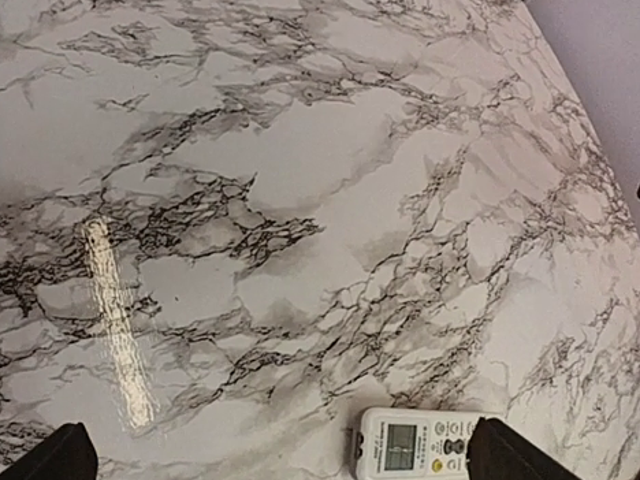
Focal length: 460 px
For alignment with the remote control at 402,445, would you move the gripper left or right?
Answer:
right
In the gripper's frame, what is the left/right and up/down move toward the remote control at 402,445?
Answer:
right 0.075 m, down 0.144 m
